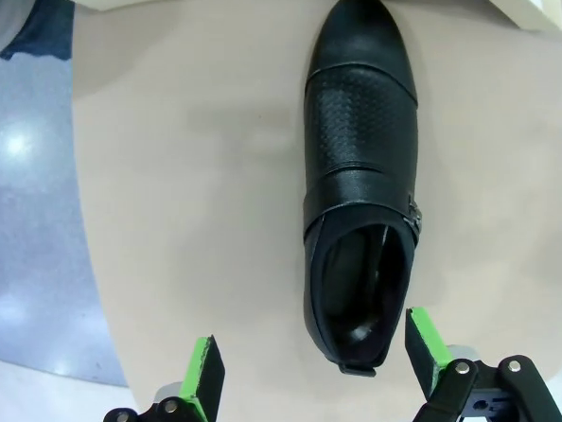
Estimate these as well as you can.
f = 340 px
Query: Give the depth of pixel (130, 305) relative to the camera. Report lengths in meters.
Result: It's about 0.313 m away.
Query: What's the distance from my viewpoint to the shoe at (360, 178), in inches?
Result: Approximately 7.6 in.
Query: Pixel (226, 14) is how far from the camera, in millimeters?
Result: 243 mm from the camera.
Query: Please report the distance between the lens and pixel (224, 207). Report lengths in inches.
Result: Maybe 11.3 in.
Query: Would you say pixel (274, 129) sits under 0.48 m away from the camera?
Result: Yes.
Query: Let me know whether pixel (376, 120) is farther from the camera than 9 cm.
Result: Yes.
